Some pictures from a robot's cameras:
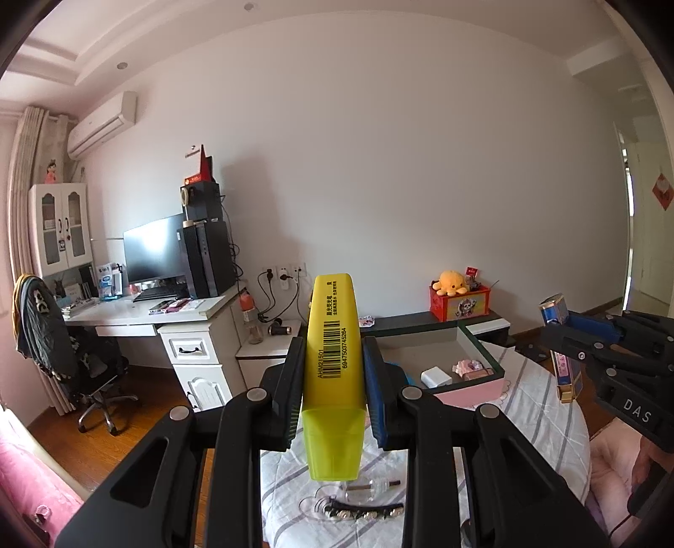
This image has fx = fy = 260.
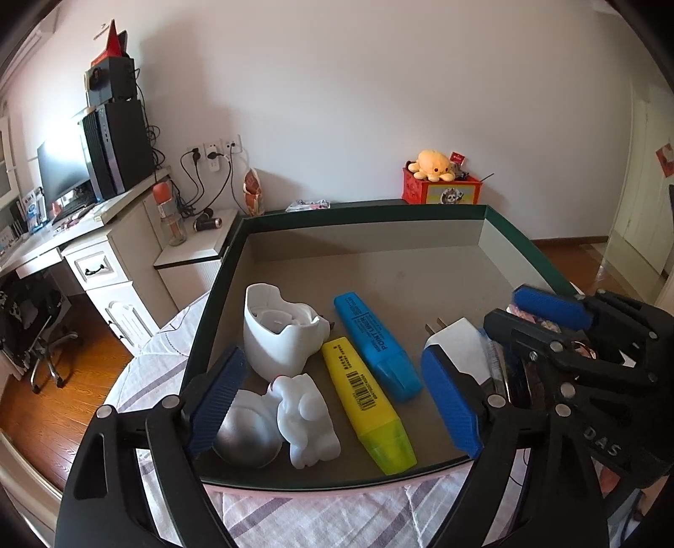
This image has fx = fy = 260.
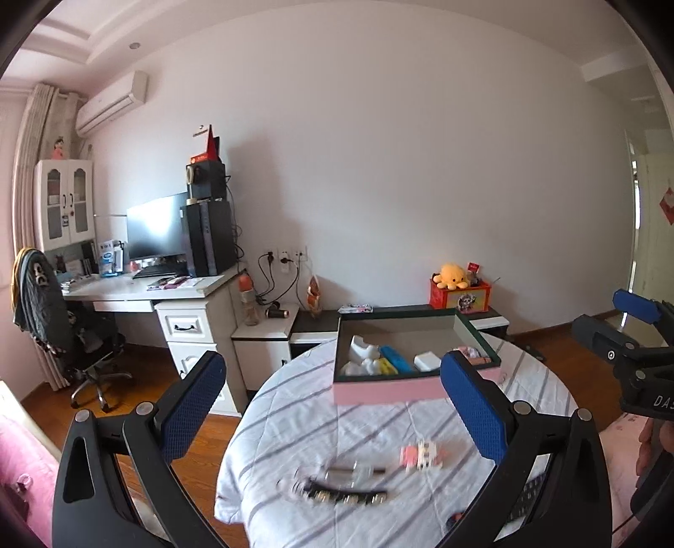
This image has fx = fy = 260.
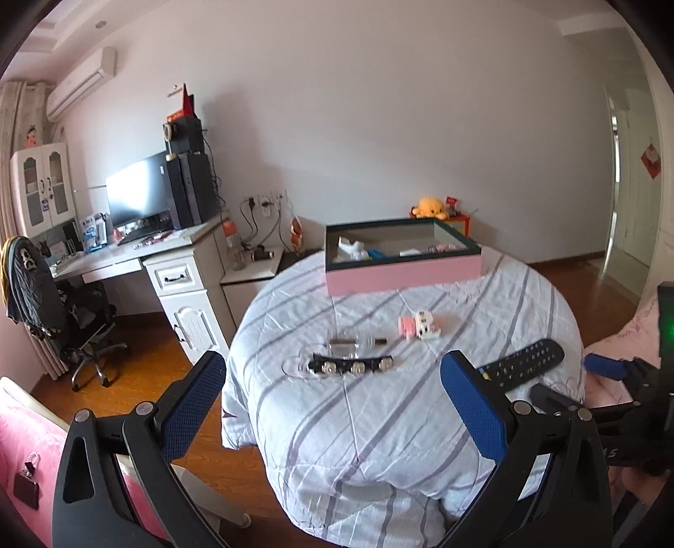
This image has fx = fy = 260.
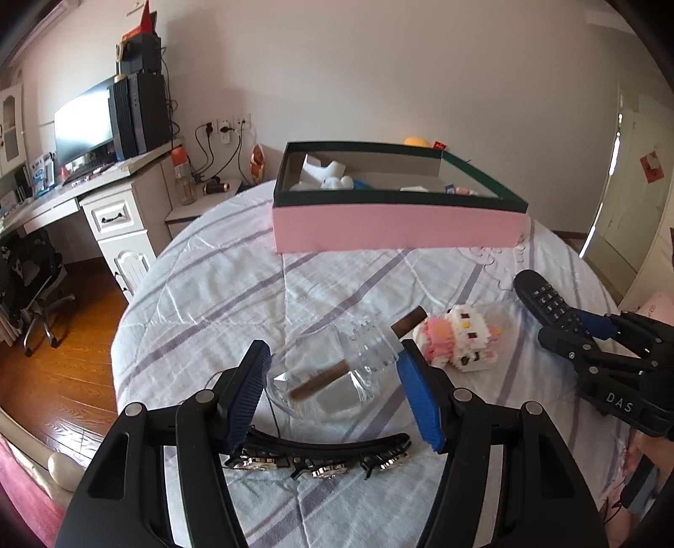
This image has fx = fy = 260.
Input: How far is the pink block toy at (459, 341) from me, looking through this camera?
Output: 0.4 ft
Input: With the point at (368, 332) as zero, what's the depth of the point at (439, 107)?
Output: 3.3 ft
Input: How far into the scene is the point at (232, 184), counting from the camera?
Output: 3.8 ft
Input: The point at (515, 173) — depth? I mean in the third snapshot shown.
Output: 4.3 ft
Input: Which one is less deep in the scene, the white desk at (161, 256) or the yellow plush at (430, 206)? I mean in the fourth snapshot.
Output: the white desk
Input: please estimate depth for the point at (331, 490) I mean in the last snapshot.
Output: 0.3 ft
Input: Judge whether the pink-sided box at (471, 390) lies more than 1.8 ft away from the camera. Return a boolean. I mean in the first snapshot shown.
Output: false
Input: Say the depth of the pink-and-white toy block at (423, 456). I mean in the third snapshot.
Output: 0.8 ft
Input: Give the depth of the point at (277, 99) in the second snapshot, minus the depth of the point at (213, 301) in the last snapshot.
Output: 2.3 ft
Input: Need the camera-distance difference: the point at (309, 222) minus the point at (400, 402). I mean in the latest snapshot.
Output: 0.3 ft
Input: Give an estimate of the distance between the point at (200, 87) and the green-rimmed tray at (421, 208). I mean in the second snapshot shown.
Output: 3.6 ft
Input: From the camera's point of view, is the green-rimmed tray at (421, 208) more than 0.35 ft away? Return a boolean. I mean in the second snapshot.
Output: true
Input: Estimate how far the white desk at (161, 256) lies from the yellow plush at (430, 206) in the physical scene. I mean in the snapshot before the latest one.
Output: 4.6 ft
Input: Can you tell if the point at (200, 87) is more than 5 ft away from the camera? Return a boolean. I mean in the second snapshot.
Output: false
